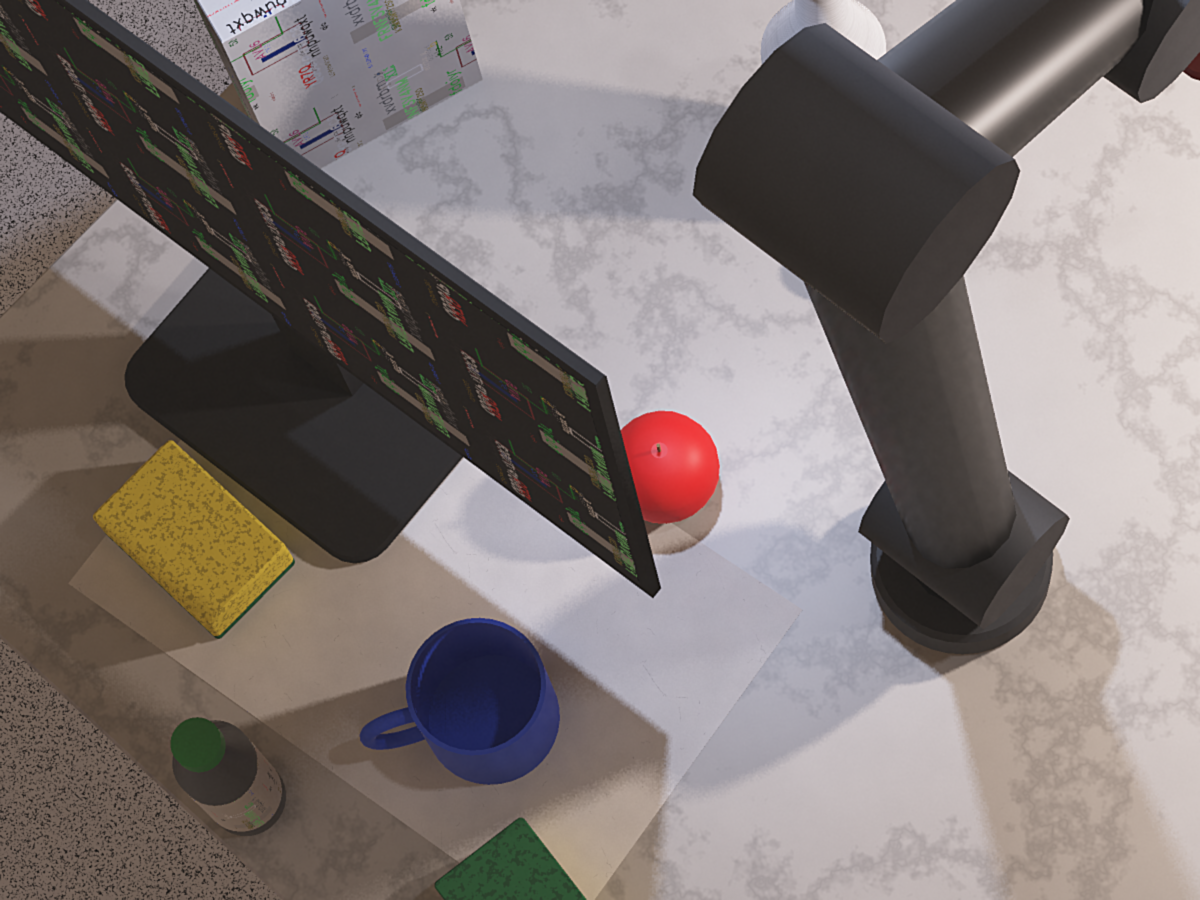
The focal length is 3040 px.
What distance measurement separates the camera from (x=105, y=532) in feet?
6.442

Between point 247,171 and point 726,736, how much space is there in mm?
524

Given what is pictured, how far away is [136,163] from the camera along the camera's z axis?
5.812 feet

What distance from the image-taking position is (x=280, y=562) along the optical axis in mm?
1938

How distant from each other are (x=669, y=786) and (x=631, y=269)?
0.349m

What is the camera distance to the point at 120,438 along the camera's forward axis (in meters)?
2.000

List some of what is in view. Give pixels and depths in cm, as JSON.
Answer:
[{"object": "monitor", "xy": [324, 311], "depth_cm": 175.5}, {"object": "mug", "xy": [475, 703], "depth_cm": 191.6}]

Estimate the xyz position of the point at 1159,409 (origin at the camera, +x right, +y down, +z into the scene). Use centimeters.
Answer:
(35.8, -2.6, 194.2)

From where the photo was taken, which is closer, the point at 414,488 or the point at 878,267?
the point at 878,267

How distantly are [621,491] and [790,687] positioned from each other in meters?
0.338

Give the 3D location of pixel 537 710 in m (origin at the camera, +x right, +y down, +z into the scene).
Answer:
(-0.038, 0.157, 1.831)

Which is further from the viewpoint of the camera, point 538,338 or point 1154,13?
point 538,338

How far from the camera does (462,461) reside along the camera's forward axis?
6.474 feet

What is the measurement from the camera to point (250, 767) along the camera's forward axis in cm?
180.9

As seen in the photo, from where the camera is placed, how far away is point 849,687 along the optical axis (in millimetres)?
1902

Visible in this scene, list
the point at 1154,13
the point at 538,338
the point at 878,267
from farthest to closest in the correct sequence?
the point at 538,338
the point at 1154,13
the point at 878,267

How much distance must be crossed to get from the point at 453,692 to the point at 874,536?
292 mm

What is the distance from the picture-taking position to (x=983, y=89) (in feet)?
3.981
